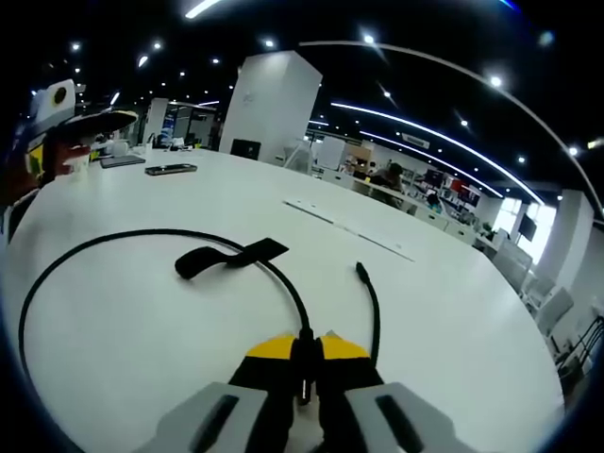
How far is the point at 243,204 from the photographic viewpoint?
353 millimetres

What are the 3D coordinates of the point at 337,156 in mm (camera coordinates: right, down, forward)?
(401, -1019, 2235)

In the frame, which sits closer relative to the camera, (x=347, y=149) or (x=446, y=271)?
(x=446, y=271)

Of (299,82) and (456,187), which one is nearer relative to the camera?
(299,82)

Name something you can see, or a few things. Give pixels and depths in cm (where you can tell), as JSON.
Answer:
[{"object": "black charging cable", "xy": [89, 243]}, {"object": "black Velcro strap", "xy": [226, 258], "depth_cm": 17.2}, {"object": "dark phone", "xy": [171, 168], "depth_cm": 46.0}, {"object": "plug", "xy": [360, 272], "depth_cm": 22.8}, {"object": "white desk", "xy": [444, 311], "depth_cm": 19.8}]

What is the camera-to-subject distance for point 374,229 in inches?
16.76

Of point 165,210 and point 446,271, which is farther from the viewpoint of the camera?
point 446,271

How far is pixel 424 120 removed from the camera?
11.433 ft

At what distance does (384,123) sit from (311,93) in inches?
114.28

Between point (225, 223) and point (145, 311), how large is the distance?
0.586 feet

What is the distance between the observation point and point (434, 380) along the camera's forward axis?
0.10m

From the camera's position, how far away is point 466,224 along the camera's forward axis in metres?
2.13

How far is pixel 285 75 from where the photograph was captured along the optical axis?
2.16m

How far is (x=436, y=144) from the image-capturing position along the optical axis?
442.4 centimetres

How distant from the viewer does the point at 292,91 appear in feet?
8.02

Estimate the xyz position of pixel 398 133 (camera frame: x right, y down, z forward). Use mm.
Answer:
(2784, -3151, 4775)

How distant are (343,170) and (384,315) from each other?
2.49 meters

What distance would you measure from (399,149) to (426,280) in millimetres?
6122
